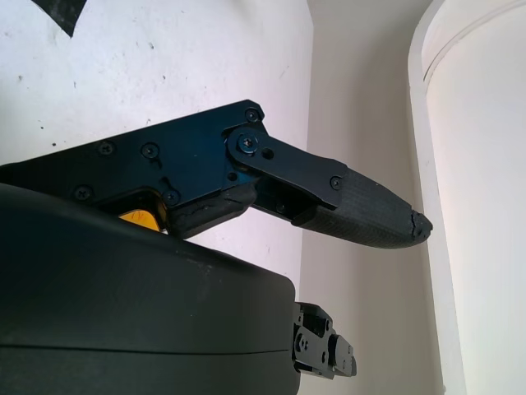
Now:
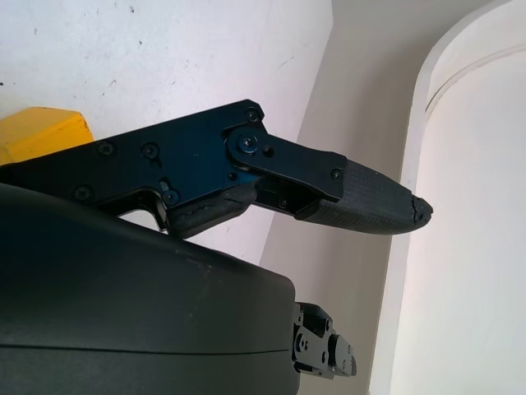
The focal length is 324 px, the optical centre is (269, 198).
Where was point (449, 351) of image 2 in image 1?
[512, 325]
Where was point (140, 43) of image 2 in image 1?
[164, 77]
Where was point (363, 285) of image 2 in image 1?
[406, 277]
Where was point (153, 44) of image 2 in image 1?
[174, 76]
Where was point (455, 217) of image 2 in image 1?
[480, 188]
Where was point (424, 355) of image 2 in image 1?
[487, 334]
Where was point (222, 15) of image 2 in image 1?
[225, 36]
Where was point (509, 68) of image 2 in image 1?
[494, 33]
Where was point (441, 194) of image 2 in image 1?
[460, 169]
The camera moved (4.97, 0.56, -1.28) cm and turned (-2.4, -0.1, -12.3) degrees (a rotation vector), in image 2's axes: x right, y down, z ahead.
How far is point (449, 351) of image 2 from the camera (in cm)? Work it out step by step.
Same point in image 1: (512, 325)
Lens distortion: small
With the camera's turn undone = (512, 325) rotated by (2.4, 0.1, 12.3) degrees = (478, 358)
Parallax in x = 478 - 449 = 29 px
Pixels from centre = 478 - 269 = 209 px
Depth = (focal length * move right - pixels from centre * move ahead) / parallax = (324 * 4.97 - 209 * (-1.28)) / 29 = (1610.28 - (-267.52)) / 29 = 1877.8 / 29 = 64.8 cm
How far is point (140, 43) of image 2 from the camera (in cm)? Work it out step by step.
Same point in image 1: (164, 77)
Lens distortion: small
With the camera's turn undone = (164, 77) rotated by (2.4, 0.1, 12.3) degrees = (193, 41)
Parallax in x = 193 - 140 = 53 px
Pixels from centre = 193 - 269 = -76 px
Depth = (focal length * move right - pixels from centre * move ahead) / parallax = (324 * 4.97 - (-76) * (-1.28)) / 53 = (1610.28 - 97.28) / 53 = 1513 / 53 = 28.5 cm
